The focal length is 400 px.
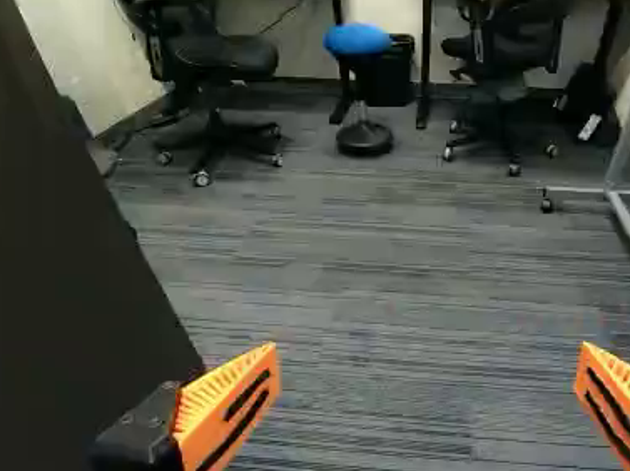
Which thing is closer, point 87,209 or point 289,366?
point 87,209

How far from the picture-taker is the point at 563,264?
4.386 feet

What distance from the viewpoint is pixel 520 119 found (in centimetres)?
242.6

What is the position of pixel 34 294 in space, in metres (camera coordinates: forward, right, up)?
(0.653, -0.376, -0.085)

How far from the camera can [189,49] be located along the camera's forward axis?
1.99 meters

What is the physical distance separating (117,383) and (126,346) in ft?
0.22

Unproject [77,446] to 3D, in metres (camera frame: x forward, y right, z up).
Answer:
(0.692, -0.356, -0.328)

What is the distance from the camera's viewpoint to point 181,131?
272.8 cm

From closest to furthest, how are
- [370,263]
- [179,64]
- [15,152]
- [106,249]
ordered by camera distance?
[15,152] → [106,249] → [370,263] → [179,64]

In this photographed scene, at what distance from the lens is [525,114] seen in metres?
2.48

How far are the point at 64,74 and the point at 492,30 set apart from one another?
2126mm

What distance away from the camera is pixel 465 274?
1383 mm

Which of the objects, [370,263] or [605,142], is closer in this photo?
[370,263]

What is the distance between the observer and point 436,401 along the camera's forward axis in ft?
3.35

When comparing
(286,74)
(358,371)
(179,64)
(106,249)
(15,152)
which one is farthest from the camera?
(286,74)

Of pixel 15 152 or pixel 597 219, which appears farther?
pixel 597 219

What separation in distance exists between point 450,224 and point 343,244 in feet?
1.53

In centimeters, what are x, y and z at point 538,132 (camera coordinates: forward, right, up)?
(224.7, 136.4, 65.1)

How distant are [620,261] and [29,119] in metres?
1.69

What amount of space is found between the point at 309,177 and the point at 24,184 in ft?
4.96

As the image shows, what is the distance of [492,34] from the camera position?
5.460 ft

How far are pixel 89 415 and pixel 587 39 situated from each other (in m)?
3.01

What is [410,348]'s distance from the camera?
117.9 centimetres
